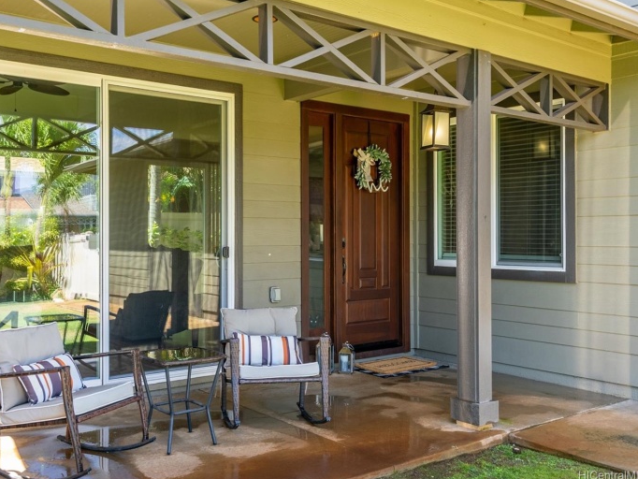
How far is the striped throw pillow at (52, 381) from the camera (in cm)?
341.2
